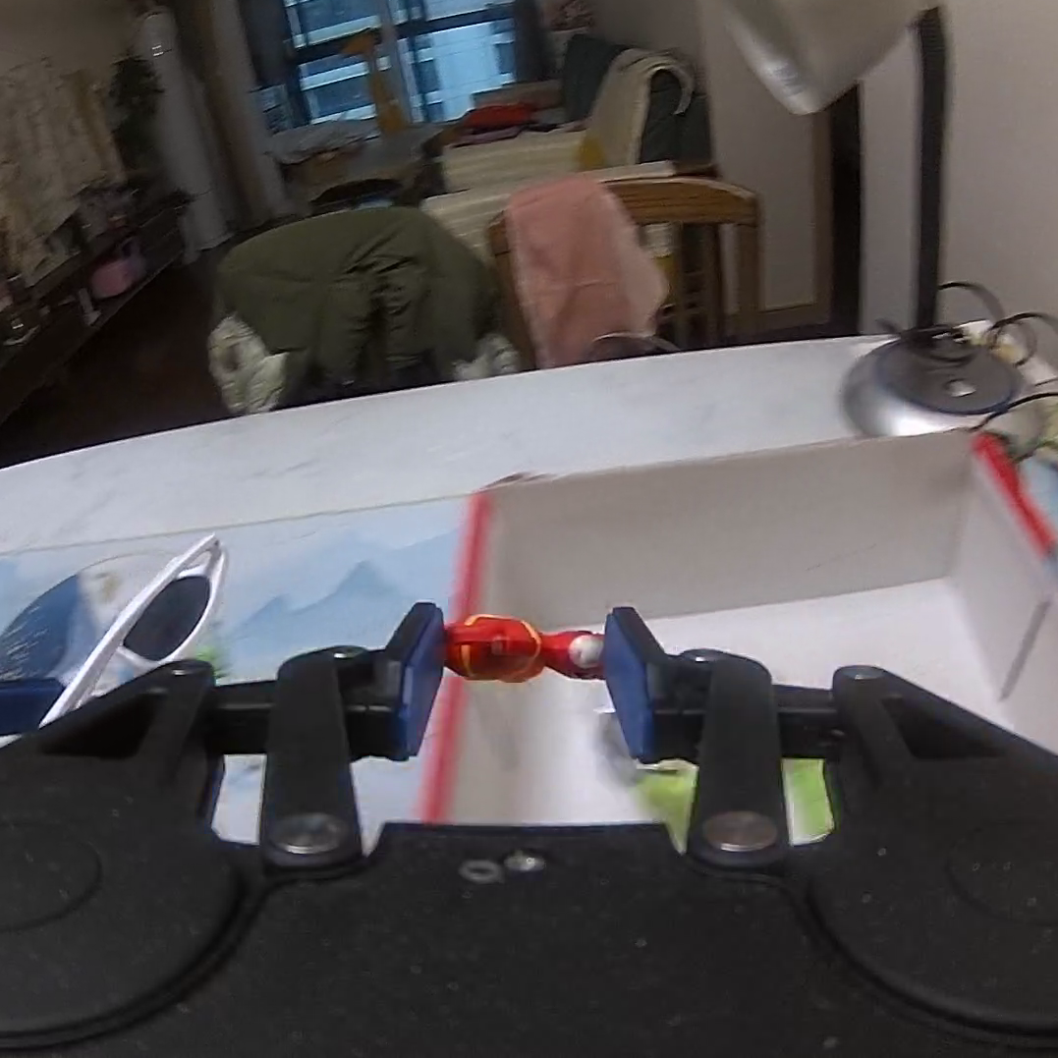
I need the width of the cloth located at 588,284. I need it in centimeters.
21.9
